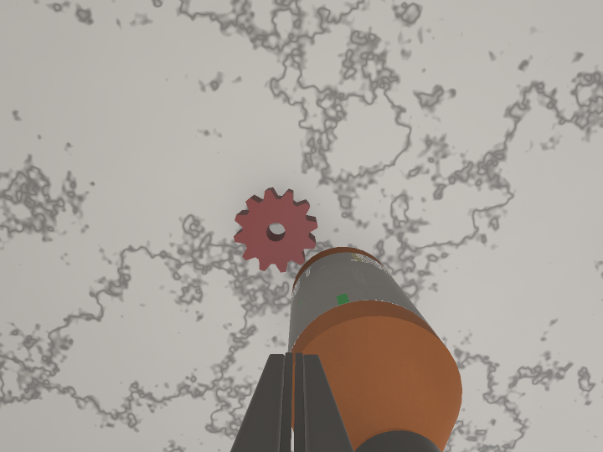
Compared with the jaws, the bottle at [374, 354] is off to the right.
Pixel [200, 263] is located 16 centimetres from the end effector's fingertips.
The fingertips would come level with the bottle at [374, 354] after a forward move of 2 centimetres.
The gripper is lined up with pixel [503, 391] once it moves 15 centimetres right and 11 centimetres down.
Along where the gripper points, the separation between its tips and the gear at [270, 241] is 12 centimetres.
Relative to the gripper, the gear at [270, 241] is on the left.
